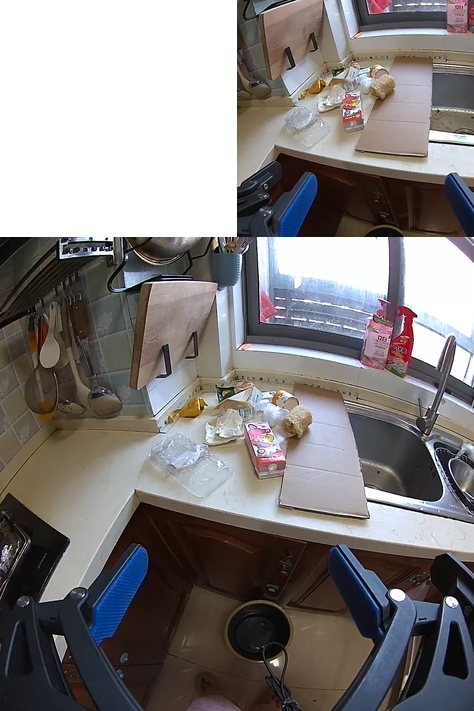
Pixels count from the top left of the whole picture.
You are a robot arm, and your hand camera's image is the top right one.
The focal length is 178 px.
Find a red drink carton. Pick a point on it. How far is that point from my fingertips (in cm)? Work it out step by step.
Where the fingertips would meet: at (382, 174), depth ≈ 12.9 cm
Red drink carton: at (353, 111), depth ≈ 46.9 cm
Forward = object depth - fingertip depth = 46.9 - 12.9 = 34.0 cm
Right of the fingertips ≈ -7.5 cm
Down from the fingertips ≈ -7.5 cm
Straight-line distance = sqrt(forward^2 + right^2 + down^2) = sqrt(34.0^2 + (-7.5)^2 + (-7.5)^2) = 35.6 cm
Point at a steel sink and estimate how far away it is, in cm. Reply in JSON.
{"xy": [472, 105], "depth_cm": 70.1}
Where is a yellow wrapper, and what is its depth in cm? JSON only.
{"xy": [316, 85], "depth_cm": 63.8}
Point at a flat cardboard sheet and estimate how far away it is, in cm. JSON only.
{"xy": [400, 108], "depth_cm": 49.3}
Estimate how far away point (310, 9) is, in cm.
50.0
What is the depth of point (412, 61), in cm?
70.1
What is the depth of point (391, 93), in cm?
55.6
